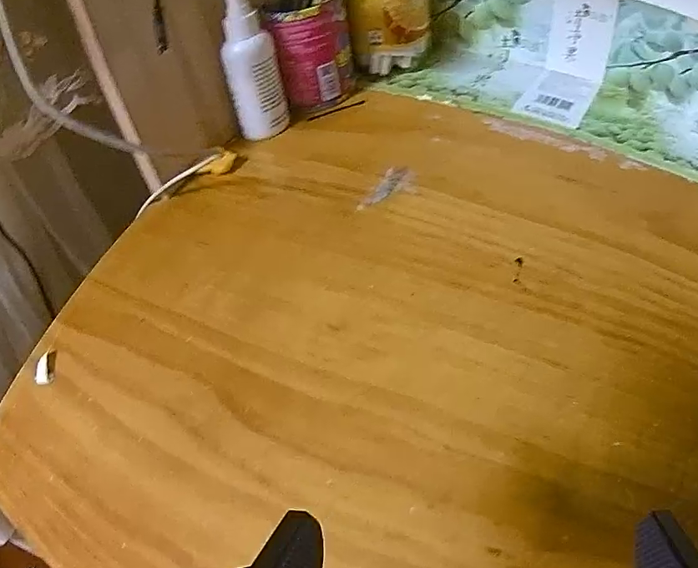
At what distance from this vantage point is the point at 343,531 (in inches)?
8.47

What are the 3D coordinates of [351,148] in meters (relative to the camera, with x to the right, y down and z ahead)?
(-0.002, -0.107, 0.397)

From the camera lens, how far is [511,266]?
29.5cm

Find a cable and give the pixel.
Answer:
(172, 180)

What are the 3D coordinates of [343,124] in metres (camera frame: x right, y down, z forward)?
(-0.009, -0.134, 0.421)

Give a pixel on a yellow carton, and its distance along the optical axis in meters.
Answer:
(389, 5), 0.401 meters

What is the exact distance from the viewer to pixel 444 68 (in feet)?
1.51

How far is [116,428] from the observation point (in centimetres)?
27.6

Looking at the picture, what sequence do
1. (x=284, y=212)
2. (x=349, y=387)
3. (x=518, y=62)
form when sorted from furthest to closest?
(x=518, y=62), (x=284, y=212), (x=349, y=387)

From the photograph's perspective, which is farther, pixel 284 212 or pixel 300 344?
pixel 284 212

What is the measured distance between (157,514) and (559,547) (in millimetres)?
203

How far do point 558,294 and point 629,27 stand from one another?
0.923 ft

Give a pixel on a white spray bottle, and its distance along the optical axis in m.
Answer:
(255, 68), 0.379 m

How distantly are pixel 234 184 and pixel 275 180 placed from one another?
35mm

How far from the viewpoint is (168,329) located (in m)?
0.31

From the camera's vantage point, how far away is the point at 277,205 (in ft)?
1.20

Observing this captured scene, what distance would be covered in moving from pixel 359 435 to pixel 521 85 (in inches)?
13.72

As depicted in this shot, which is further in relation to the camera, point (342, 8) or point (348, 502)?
point (342, 8)

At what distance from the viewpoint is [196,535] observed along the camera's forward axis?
227 millimetres

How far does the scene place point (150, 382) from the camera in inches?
11.44
